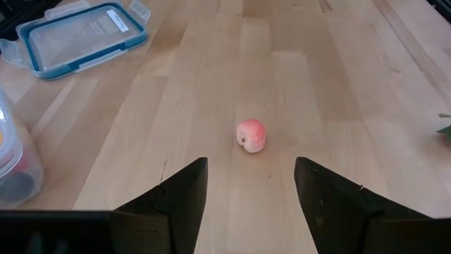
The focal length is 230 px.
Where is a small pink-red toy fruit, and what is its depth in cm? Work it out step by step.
Position in the image: (251, 132)
Endpoints: (248, 119), (254, 152)
Size in pixels = √((254 - 248)² + (152 - 119)²) = 34 px
True size ≈ 3.3 cm
Distance = focal length × true size / size in pixels = 230 × 3.3 / 34 = 22.3 cm
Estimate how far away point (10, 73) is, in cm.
32.6
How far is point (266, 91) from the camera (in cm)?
28.1
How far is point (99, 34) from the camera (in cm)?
37.2
